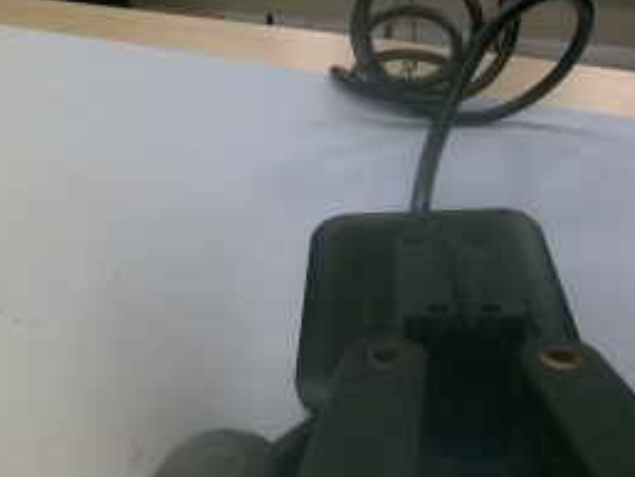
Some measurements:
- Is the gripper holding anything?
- The gripper's jaws overlap a dark, rounded rectangular object, but it's not clear whether they are gripping it.
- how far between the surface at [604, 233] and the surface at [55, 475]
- 20.6 cm
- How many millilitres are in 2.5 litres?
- There are 2,500 millilitres in 2.5 litres.
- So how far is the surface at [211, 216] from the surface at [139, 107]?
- 11.8 cm
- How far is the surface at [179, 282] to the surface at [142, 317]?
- 1.9 cm
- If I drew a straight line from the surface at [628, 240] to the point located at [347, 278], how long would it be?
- 15.1 cm
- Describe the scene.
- Dark gripper parts reach in from the bottom over a pale, bluish-grey surface. Beyond them is a dark, rounded rectangular object, with a black cable running up to loose loops near a light wood-coloured edge.
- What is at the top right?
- A looped black cable
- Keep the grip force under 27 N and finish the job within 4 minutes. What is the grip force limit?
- 27 N
